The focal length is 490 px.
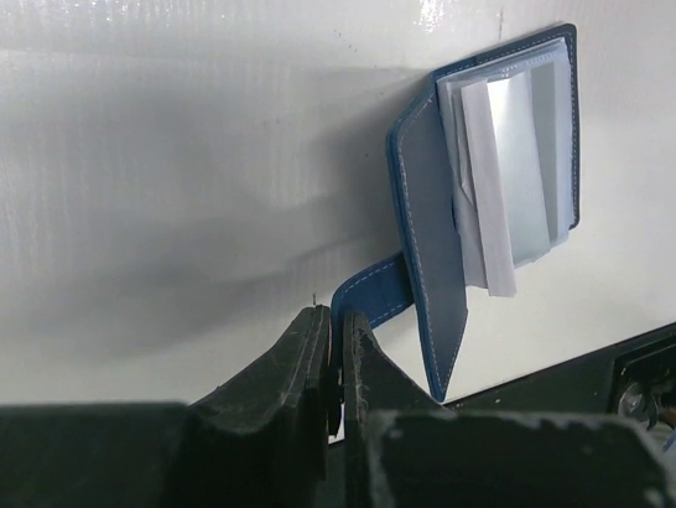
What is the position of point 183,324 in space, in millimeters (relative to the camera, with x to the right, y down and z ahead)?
(-59, 27, 190)

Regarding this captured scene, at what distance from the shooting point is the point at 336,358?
12.2 centimetres

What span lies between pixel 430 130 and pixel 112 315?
5.26 inches

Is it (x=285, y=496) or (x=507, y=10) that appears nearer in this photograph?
(x=285, y=496)

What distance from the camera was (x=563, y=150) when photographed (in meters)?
0.226

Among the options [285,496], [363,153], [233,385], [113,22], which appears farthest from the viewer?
[363,153]

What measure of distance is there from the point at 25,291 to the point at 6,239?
0.72 inches

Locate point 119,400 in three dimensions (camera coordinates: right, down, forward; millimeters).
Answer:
(-84, 56, 190)

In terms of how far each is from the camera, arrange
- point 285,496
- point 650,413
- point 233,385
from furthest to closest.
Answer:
1. point 650,413
2. point 233,385
3. point 285,496

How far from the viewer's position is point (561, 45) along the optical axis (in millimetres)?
211

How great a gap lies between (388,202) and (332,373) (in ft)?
0.351

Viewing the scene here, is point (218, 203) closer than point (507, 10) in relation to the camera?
Yes

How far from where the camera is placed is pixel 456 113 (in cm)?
19.4

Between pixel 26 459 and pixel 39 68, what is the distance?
147 mm

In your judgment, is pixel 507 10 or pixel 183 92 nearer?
pixel 183 92

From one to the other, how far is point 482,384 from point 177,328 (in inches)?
6.94

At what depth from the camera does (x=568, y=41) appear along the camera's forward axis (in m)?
0.217

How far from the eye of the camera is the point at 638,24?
0.795 ft

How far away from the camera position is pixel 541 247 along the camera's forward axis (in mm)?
236

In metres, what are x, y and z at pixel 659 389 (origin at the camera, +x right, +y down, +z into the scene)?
(0.249, 0.105, 0.368)

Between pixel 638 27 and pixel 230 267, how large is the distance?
233 millimetres

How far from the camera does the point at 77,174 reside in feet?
0.521

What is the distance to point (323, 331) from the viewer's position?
0.122 m
